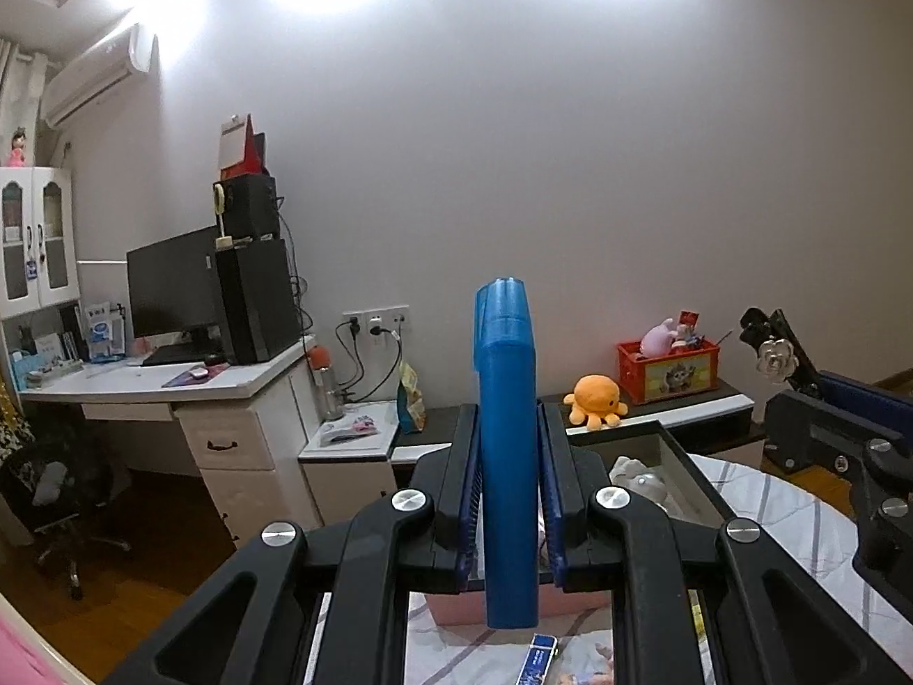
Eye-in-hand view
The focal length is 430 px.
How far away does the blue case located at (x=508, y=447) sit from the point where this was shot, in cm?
About 10.1 cm from the camera.
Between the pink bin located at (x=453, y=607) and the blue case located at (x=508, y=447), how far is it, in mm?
Approximately 286 mm.
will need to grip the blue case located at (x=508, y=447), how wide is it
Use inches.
0.6 in or so.
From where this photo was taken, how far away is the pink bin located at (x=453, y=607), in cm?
Around 28.6 cm.
